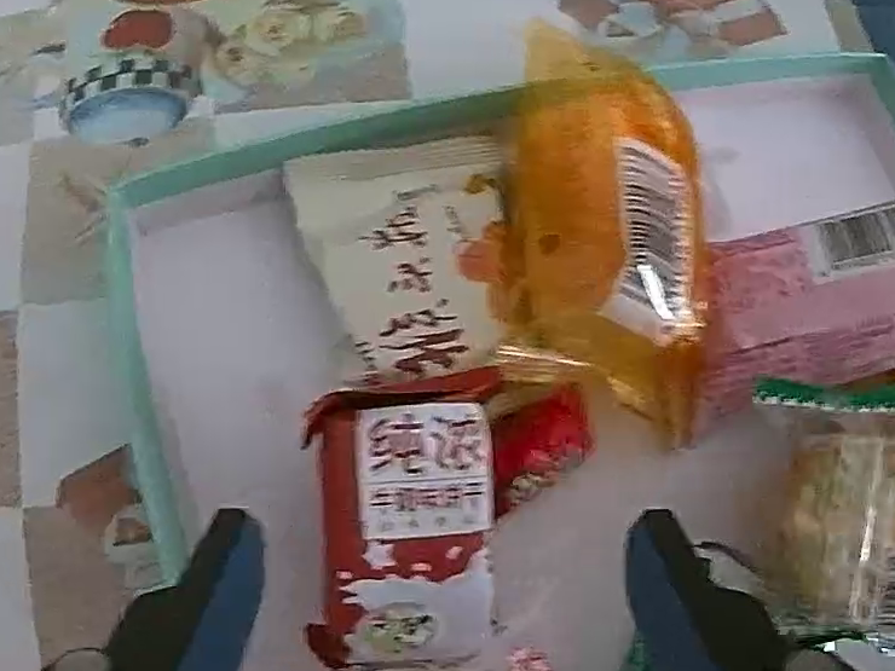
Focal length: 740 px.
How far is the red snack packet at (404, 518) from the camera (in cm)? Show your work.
Physical size ≈ 4.0 cm
Edges: (323, 519), (492, 517)
Apparent size = √((492 − 323)² + (519 − 517)²) = 169 px
Distance = focal length × physical size / apparent size = 740 × 4.0 / 169 = 17.5 cm
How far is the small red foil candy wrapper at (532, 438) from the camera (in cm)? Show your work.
Physical size ≈ 2.2 cm
Edges: (518, 409), (553, 481)
Apparent size = √((553 − 518)² + (481 − 409)²) = 80 px
Distance = focal length × physical size / apparent size = 740 × 2.2 / 80 = 20.4 cm
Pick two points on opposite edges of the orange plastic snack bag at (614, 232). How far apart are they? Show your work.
Physical size ≈ 5.1 cm
Edges: (514, 243), (703, 224)
Apparent size = √((703 − 514)² + (243 − 224)²) = 190 px
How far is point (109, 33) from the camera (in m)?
0.234
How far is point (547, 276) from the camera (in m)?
0.185
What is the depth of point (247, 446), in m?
0.198
